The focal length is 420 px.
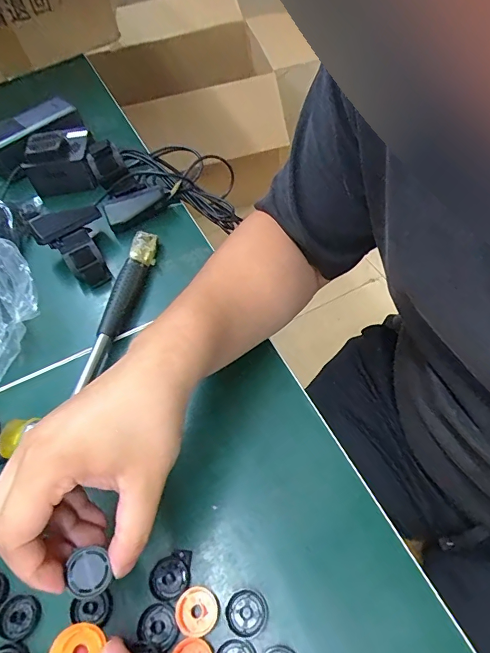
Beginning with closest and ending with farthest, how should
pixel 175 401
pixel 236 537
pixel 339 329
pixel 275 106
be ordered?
pixel 175 401 → pixel 236 537 → pixel 339 329 → pixel 275 106

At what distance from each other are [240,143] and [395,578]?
1.127 metres

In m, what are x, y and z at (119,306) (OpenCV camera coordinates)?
(-0.119, -0.019, 0.395)

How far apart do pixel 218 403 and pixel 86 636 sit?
0.167m

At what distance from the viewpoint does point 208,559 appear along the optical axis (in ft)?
0.934

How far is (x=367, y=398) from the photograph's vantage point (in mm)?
463

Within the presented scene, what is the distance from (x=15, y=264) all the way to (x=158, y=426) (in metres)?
0.245

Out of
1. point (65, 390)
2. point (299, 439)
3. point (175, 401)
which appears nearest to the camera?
point (175, 401)

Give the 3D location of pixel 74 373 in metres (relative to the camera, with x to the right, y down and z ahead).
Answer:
(-0.161, 0.045, 0.394)

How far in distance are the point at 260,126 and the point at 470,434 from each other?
1.103m

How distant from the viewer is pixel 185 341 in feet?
0.858

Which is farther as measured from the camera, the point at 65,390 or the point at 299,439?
the point at 65,390

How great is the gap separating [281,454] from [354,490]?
2.30 inches

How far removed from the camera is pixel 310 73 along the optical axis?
1338mm

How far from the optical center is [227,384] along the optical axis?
13.39 inches

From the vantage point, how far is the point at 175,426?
0.240 m

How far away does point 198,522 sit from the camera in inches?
11.75

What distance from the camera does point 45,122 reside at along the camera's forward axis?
539 mm

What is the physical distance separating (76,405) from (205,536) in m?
0.139

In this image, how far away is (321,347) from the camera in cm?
59.1

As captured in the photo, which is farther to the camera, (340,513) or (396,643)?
(340,513)

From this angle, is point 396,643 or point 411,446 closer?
point 396,643

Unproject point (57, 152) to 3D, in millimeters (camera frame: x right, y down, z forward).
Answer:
(-221, -205, 491)
